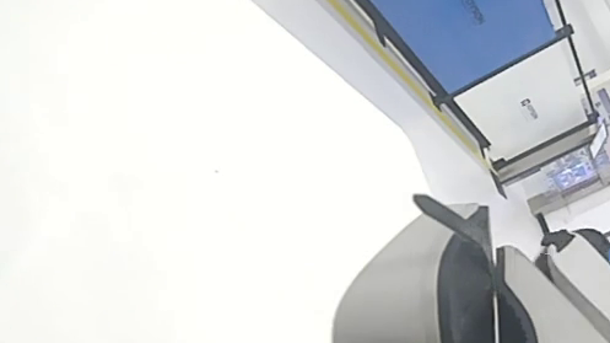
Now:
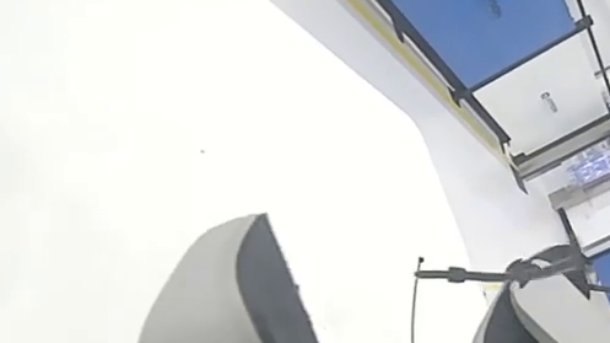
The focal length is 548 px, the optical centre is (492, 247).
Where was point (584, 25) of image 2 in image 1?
[565, 33]
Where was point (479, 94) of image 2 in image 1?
[460, 99]
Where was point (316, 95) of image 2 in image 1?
[315, 110]
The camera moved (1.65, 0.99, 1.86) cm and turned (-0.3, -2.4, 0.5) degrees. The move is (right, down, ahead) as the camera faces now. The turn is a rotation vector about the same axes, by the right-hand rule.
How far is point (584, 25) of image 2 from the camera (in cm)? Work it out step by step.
Same point in image 1: (565, 33)
Lens distortion: small
Without the rotation = (565, 33) rotated by (0.3, 2.4, -0.5) degrees = (587, 28)
Parallax in x = 587 − 584 = 3 px, too small to triangulate
Depth ≈ 316.5 cm
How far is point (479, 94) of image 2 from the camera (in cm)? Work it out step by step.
Same point in image 1: (460, 99)
Lens distortion: small
Without the rotation = (460, 99) rotated by (0.3, 2.4, -0.5) degrees = (482, 96)
Parallax in x = 482 − 479 = 3 px, too small to triangulate
Depth ≈ 353.1 cm
